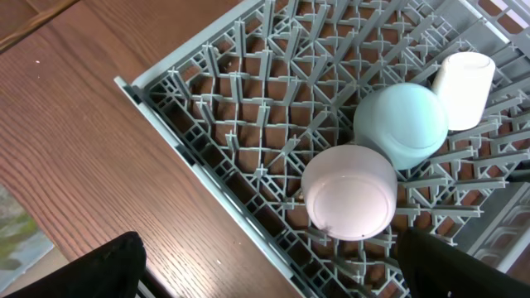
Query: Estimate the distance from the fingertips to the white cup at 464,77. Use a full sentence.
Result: The distance separating the white cup at 464,77 from the fingertips is 37.1 cm.
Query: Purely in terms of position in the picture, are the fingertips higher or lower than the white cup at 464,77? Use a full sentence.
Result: The fingertips are lower in the picture.
